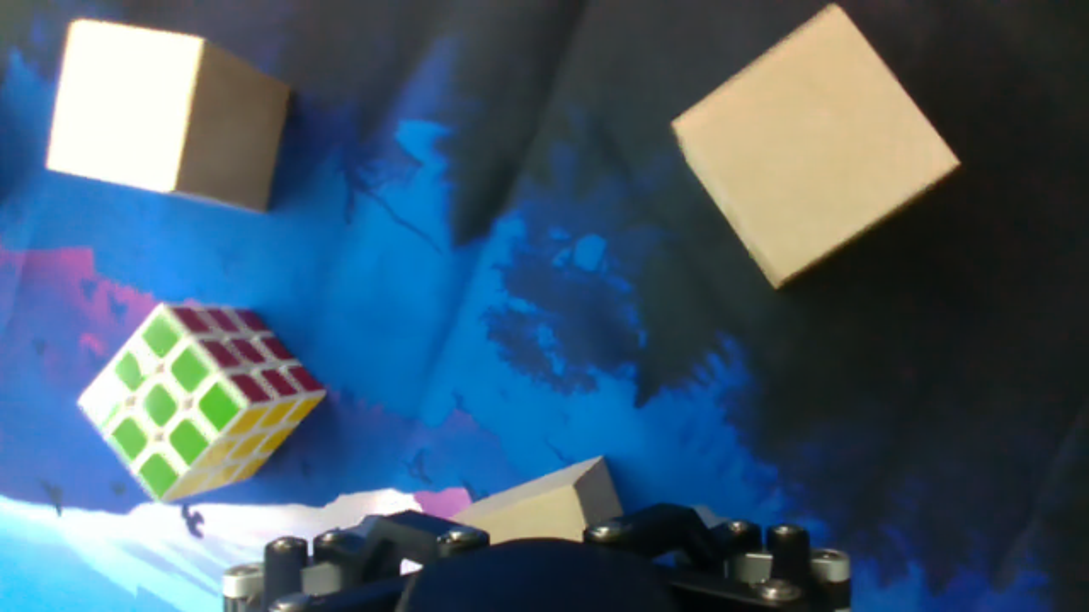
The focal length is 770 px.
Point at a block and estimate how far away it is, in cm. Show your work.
Position in the image: (814, 147)
Opposite edges: (749, 65), (868, 226)
Span in the image = sqrt((868 - 749)^2 + (226 - 65)^2) = 200 px
True span ≈ 6.0 cm
Distance = focal length * true span / span in the image = 770 * 6.0 / 200 = 23.1 cm
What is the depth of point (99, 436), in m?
0.360
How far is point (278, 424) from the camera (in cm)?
31.3
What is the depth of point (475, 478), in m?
0.312
